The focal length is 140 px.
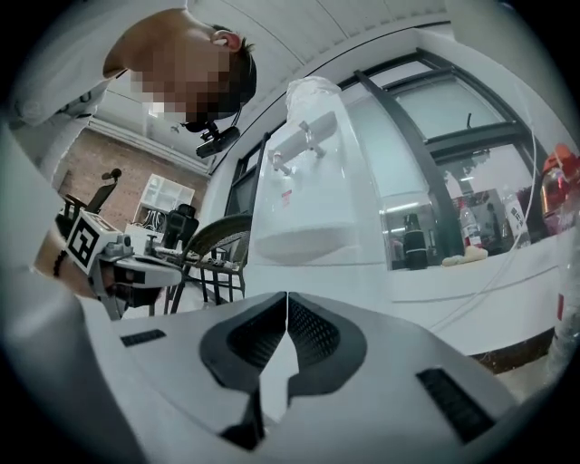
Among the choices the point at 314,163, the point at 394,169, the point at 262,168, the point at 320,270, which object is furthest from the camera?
the point at 394,169

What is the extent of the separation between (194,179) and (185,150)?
777 millimetres

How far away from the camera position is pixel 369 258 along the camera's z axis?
0.15 meters

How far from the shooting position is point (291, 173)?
1.121 feet

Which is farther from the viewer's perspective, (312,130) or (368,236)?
(312,130)

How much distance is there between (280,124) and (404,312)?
2654 mm

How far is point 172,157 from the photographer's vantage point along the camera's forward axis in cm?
227.5

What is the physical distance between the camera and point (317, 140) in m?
0.31

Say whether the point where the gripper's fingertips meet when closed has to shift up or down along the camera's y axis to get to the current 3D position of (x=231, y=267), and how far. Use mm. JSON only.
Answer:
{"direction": "down", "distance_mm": 133}

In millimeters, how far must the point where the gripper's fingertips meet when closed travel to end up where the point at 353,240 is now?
107

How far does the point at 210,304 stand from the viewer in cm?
101.7

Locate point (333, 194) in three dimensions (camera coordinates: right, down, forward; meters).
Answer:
(0.073, -0.056, 0.235)

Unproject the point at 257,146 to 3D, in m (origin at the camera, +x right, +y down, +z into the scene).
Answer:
(-0.681, -1.568, 2.422)

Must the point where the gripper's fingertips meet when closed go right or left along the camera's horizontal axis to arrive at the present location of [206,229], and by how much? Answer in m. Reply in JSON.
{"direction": "left", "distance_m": 0.293}

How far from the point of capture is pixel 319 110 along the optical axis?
28.7 centimetres

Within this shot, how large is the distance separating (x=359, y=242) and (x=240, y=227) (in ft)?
1.57

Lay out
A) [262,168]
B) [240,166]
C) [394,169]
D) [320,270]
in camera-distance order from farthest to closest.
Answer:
[240,166] → [394,169] → [262,168] → [320,270]

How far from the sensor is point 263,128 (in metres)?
2.06

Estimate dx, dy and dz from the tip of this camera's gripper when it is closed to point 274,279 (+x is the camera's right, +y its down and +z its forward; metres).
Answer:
(-0.027, 0.047, 0.134)

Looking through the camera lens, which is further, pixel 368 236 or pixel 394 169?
pixel 394 169

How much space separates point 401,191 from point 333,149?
73.8 centimetres

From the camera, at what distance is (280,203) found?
0.33 meters

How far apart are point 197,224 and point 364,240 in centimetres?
228.0

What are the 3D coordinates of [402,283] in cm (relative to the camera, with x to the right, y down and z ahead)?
(33.8, 17.7, 33.0)

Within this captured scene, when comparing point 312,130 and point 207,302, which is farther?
point 207,302

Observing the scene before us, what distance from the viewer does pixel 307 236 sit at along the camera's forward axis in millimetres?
185

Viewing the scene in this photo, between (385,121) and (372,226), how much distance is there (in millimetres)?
1299
